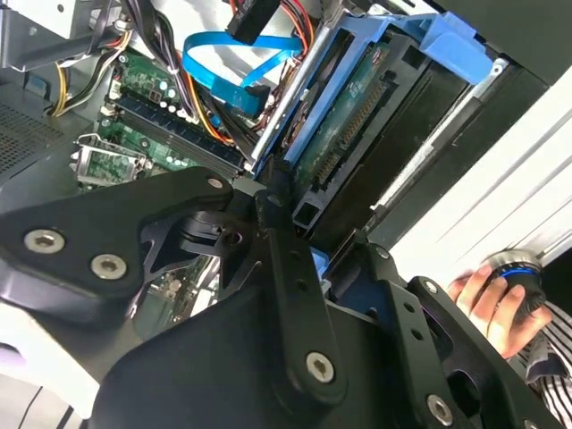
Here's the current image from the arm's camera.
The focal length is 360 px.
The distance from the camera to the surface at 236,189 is 4.8 in.
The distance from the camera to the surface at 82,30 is 10.1 in.
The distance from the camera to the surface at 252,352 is 2.8 in.
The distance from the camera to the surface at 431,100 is 4.4 in.
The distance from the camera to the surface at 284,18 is 12.3 in.
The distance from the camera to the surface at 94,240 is 2.9 in.
